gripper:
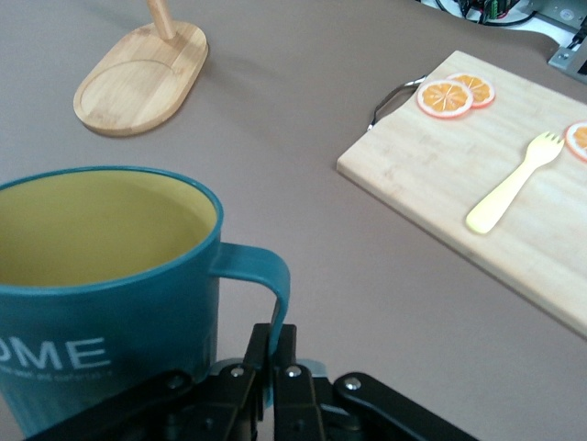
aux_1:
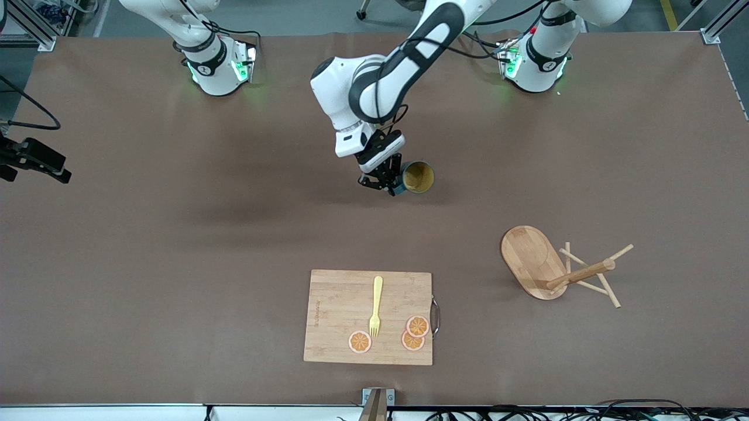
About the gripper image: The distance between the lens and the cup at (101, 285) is 89 millimetres.
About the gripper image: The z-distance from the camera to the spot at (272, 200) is 361 millimetres.
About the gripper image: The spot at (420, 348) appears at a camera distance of 284 millimetres.
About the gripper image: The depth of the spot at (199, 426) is 88 millimetres.
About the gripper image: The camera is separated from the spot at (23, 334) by 89 millimetres.
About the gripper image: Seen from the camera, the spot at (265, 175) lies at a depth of 377 millimetres.
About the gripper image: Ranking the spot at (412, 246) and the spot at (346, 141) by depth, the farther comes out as the spot at (346, 141).
